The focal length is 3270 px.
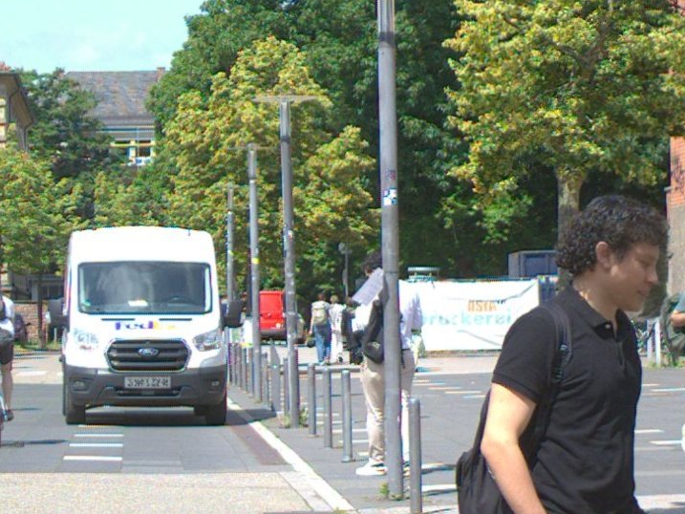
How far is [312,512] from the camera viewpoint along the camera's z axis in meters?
23.0

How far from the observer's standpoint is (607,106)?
18.9m

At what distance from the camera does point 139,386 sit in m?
39.4

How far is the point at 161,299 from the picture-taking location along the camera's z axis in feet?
132

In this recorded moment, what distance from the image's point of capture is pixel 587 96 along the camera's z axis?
1924cm

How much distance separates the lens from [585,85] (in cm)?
1941

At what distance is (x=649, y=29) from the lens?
18694 millimetres

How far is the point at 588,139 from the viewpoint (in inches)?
744
